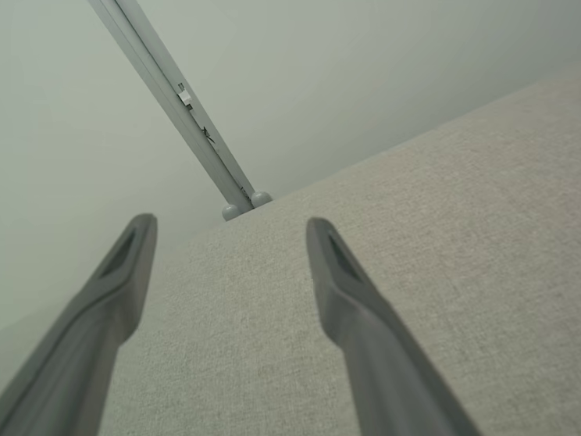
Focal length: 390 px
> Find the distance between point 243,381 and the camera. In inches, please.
10.3 inches.
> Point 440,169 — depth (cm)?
36.1 centimeters.
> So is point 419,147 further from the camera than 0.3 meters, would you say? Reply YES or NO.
YES.
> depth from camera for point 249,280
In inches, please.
13.6 inches.
